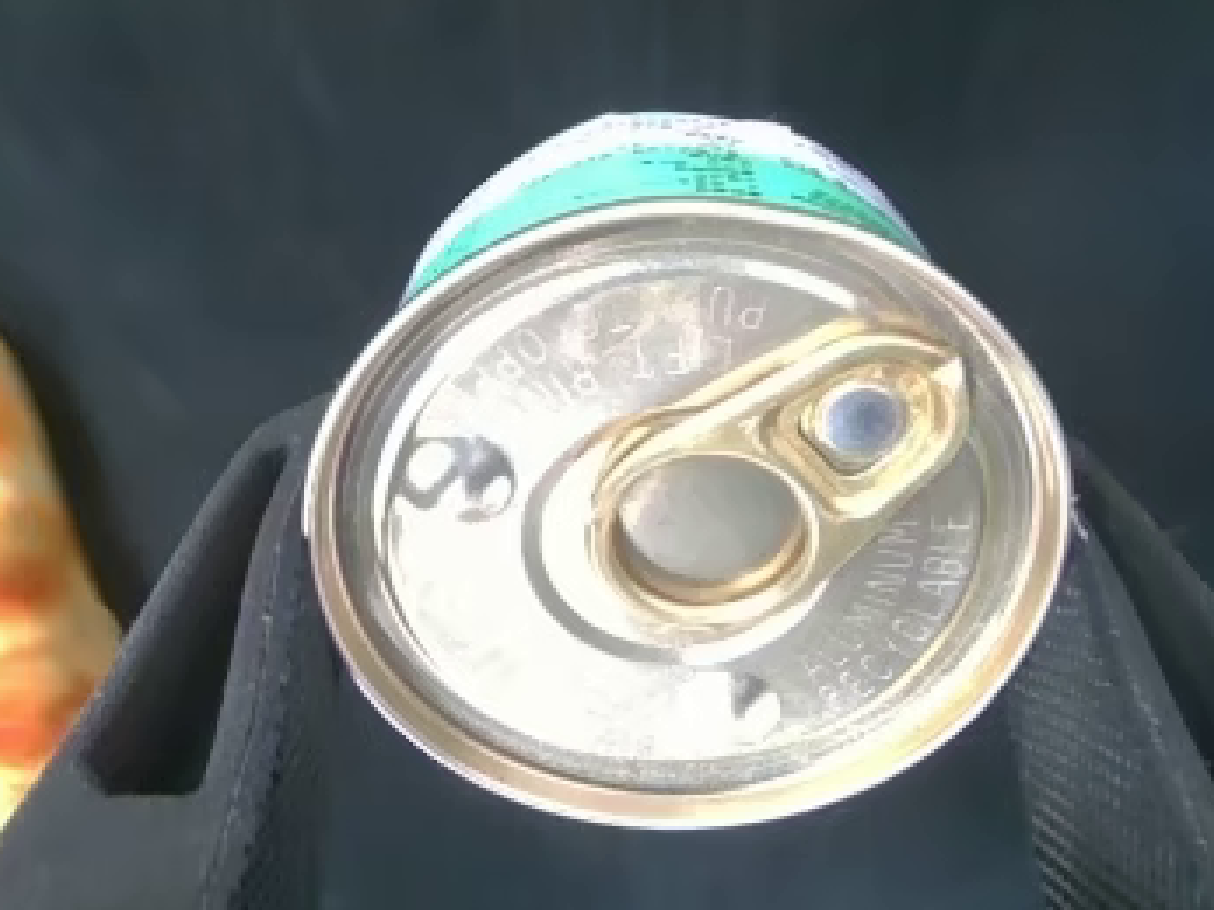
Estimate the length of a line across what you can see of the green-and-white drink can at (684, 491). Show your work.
Actual size: about 6.8 cm
Opposite edges: (413, 740), (929, 267)
Size in pixels = sqrt((929 - 413)^2 + (740 - 267)^2) = 700 px
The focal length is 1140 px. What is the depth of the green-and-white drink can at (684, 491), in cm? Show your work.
Depth = focal length * actual size / size in pixels = 1140 * 6.8 / 700 = 11.1 cm
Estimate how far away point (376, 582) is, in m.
0.111
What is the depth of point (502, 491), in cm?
10.6
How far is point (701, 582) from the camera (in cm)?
11.2
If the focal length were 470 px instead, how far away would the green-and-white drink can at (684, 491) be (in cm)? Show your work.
Depth = focal length * actual size / size in pixels = 470 * 6.8 / 700 = 4.6 cm
